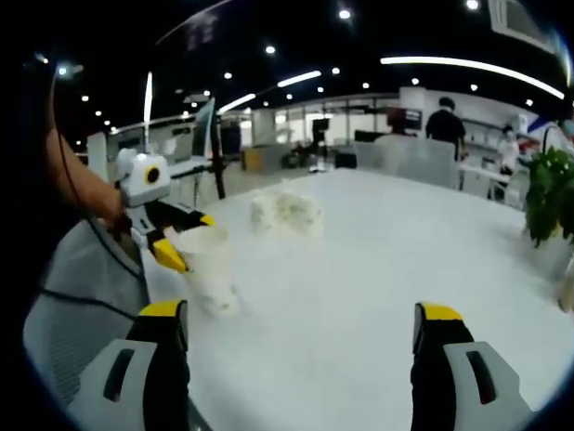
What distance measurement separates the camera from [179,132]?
4.669 m

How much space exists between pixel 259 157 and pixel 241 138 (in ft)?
3.224

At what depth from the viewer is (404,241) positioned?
0.371 m

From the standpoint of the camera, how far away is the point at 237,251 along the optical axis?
38.7 centimetres

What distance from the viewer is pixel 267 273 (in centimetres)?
31.5

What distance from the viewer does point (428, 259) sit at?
0.299 meters

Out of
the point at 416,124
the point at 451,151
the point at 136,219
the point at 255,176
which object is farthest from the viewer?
the point at 255,176

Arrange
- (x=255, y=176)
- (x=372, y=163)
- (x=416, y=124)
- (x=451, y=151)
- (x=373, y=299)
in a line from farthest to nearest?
(x=255, y=176)
(x=416, y=124)
(x=372, y=163)
(x=451, y=151)
(x=373, y=299)

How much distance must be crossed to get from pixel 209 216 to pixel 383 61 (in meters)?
3.899

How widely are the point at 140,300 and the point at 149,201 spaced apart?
0.184 meters

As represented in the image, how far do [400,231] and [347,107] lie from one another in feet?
18.236

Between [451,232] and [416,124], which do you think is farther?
[416,124]

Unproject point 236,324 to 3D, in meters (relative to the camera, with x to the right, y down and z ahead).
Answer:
(-0.066, 0.138, 0.218)

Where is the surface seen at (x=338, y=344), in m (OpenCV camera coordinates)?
(0.056, 0.145, 0.182)

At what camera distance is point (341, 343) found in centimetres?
18.2

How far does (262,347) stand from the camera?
0.606ft

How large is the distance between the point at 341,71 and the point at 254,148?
10.208 feet

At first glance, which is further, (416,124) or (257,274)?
(416,124)

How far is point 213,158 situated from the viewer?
0.819m

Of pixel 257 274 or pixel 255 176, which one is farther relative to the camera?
pixel 255 176

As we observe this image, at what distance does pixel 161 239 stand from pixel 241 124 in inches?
228.24

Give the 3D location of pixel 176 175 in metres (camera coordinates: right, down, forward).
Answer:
(-0.386, -0.141, 0.602)

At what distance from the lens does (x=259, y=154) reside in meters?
5.073
